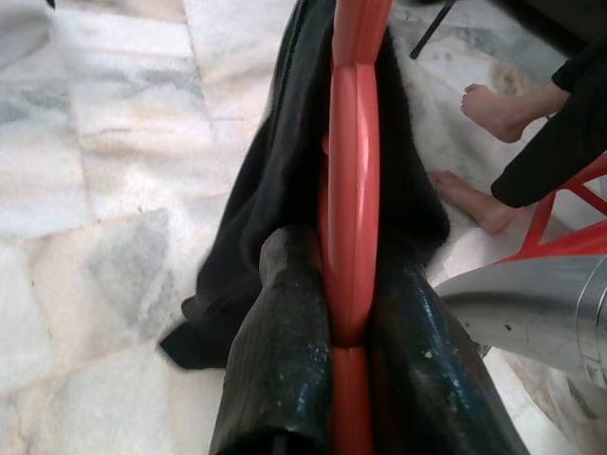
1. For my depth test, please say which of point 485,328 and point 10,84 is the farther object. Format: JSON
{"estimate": "point 10,84"}
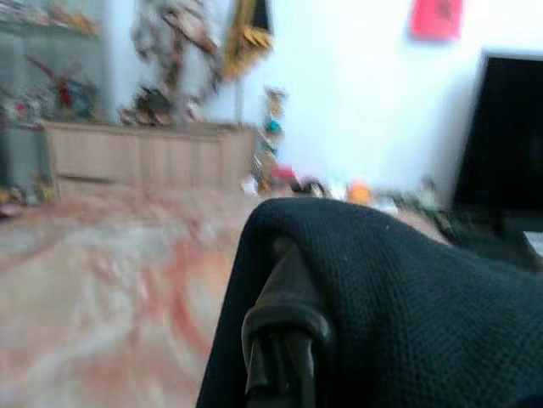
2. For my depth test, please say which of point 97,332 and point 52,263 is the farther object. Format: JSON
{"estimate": "point 52,263"}
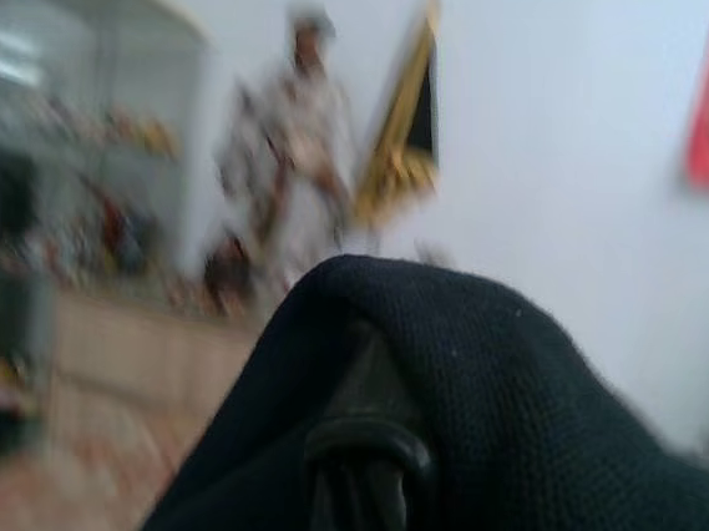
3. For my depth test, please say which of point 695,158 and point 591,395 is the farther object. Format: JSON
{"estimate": "point 695,158"}
